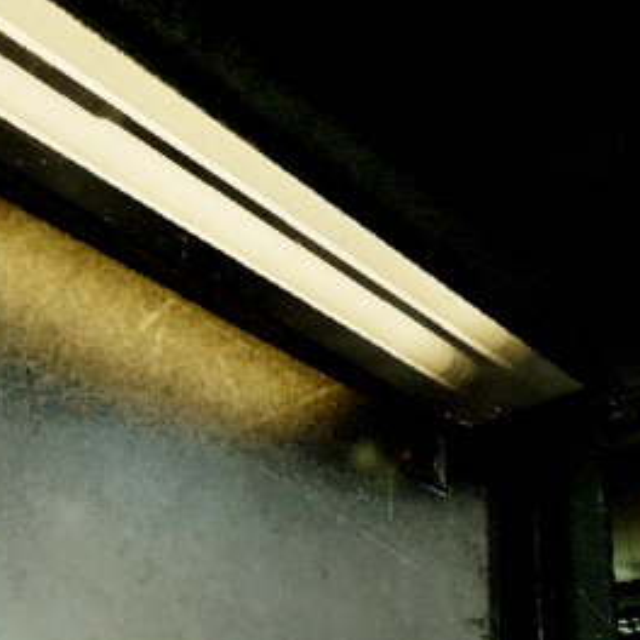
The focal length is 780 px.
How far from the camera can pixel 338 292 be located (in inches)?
48.8

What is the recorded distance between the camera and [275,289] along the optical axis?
4.22ft

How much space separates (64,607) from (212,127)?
61 centimetres

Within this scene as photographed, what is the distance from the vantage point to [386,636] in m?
1.24

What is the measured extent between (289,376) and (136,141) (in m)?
0.46

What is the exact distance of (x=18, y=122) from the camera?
97 cm

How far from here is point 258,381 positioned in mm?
1260

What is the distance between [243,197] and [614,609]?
1.34 m

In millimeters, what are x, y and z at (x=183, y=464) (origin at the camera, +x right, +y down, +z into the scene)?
(-199, 209, 1086)

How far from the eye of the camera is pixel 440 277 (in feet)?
3.74

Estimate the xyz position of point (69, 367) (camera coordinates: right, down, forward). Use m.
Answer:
(-0.34, 0.07, 1.02)

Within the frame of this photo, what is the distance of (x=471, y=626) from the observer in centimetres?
141

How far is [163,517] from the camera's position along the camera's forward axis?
103 cm

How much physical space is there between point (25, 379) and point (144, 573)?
11.6 inches

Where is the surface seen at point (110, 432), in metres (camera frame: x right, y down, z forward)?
(-0.29, 0.15, 1.02)

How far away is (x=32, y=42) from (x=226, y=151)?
0.25 metres

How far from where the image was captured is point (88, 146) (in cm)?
100
